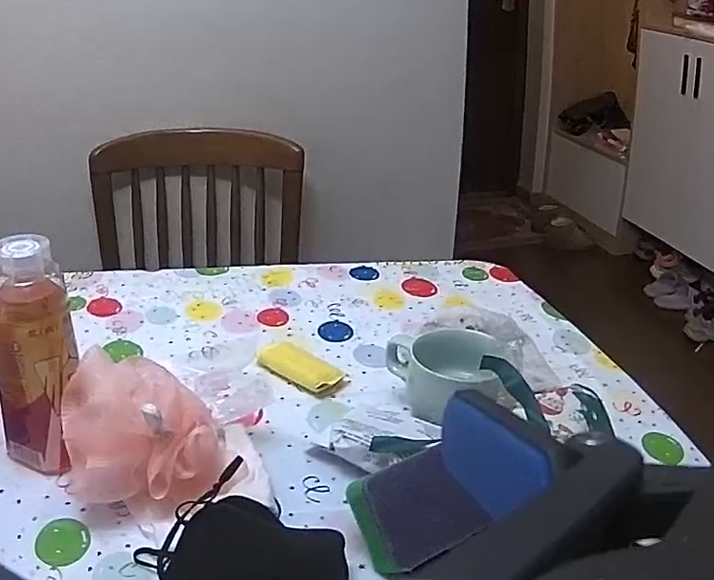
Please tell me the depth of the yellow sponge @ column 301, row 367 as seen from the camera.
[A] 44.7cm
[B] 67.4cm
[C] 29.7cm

B

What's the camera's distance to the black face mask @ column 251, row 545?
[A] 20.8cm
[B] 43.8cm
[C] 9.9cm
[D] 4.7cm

B

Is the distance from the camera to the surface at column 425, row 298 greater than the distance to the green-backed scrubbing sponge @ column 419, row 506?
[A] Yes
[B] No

A

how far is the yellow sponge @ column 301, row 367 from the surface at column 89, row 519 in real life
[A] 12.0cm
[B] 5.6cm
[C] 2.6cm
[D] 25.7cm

D

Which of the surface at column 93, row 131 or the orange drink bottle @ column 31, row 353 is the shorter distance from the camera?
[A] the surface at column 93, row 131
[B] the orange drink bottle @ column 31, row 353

B

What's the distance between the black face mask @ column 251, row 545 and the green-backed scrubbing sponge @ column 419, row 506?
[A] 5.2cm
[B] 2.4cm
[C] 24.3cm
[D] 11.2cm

D

